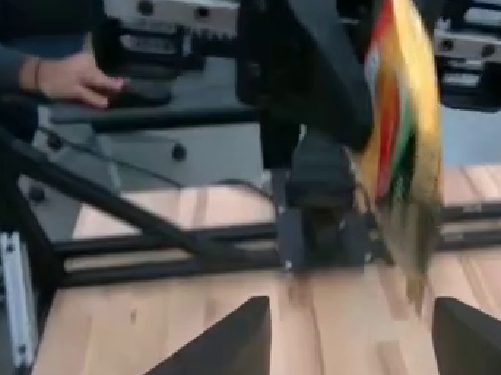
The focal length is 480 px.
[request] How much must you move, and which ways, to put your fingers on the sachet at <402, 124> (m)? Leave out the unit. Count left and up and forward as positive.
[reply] [-0.012, 0.040, 0.025]
